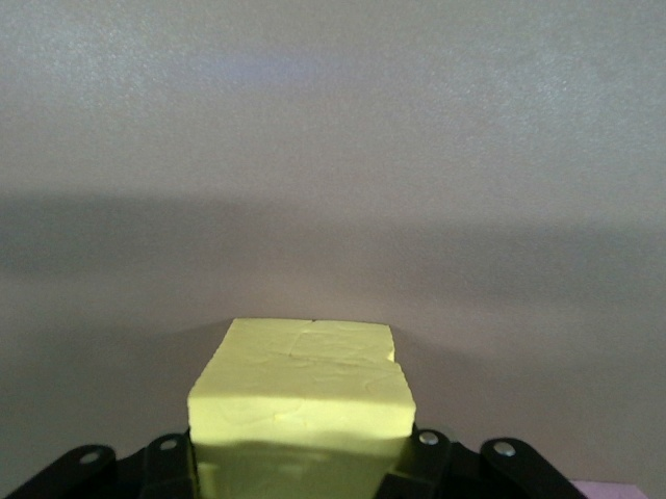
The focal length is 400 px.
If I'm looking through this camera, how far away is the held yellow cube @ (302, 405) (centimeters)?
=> Its depth is about 10.2 centimeters.
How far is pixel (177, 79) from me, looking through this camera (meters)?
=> Roughly 0.143 meters.
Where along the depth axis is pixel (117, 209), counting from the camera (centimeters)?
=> 15.4 centimeters or so.
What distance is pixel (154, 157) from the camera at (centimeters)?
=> About 14.9 centimeters from the camera.
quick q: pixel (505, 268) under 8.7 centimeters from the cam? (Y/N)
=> N
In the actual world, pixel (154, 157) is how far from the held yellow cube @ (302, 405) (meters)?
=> roughly 0.106 meters
